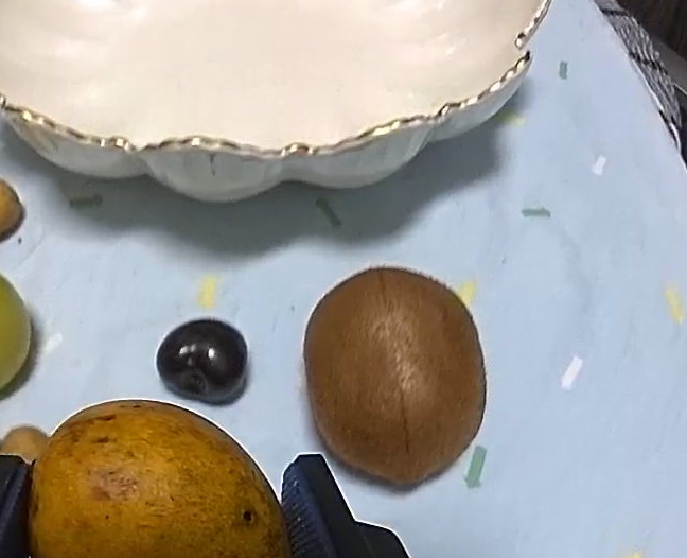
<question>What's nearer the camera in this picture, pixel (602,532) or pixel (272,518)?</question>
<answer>pixel (272,518)</answer>
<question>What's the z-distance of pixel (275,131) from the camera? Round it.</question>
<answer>0.28 meters</answer>
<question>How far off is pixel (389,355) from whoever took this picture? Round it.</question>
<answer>0.18 meters</answer>
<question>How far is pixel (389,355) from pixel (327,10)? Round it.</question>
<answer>0.23 meters</answer>
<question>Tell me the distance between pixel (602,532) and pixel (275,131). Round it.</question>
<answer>0.21 meters</answer>
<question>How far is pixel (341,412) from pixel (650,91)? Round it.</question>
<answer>0.27 meters</answer>
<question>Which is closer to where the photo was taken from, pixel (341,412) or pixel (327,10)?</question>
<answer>pixel (341,412)</answer>
